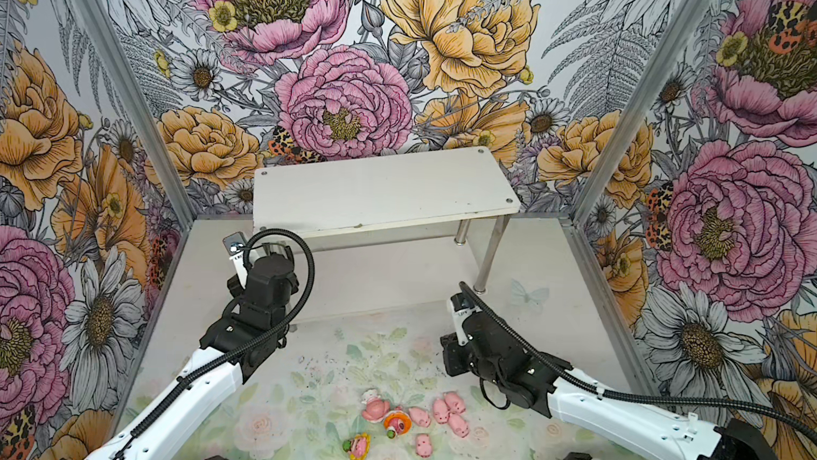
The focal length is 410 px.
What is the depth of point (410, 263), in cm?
101.6
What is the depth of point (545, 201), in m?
1.255
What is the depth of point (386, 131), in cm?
105.2
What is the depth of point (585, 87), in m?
0.976
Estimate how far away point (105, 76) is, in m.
0.873
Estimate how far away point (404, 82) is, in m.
0.958
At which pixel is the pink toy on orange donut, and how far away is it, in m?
(396, 423), 0.814 m
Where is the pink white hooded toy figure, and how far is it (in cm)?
(375, 409), 84.0 cm
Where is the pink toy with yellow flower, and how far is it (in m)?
(357, 447), 0.773 m
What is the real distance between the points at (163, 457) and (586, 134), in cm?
114.7
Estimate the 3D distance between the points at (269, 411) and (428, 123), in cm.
77.5
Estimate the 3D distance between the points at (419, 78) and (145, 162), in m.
0.706
